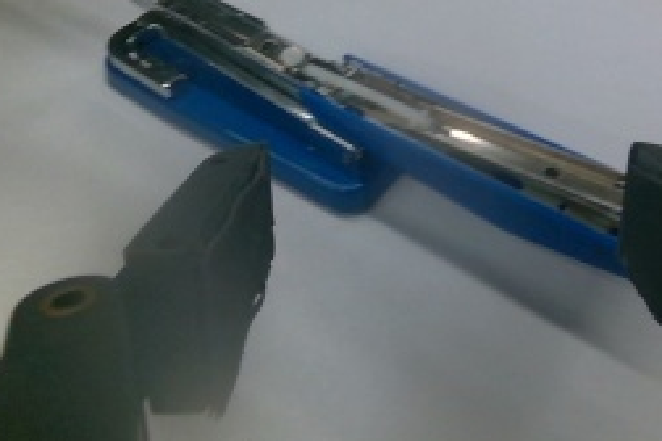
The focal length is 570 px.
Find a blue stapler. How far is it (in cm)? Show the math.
Position in the image: (355, 127)
Edge pixels: (332, 208), (394, 75)
Apparent size = √((394 - 332)² + (208 - 75)²) = 147 px
Real size ≈ 4.7 cm
Distance from the camera = focal length × real size / apparent size = 570 × 4.7 / 147 = 18.2 cm
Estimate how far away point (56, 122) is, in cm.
21.7
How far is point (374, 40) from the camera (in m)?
0.256
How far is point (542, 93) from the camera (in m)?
0.232
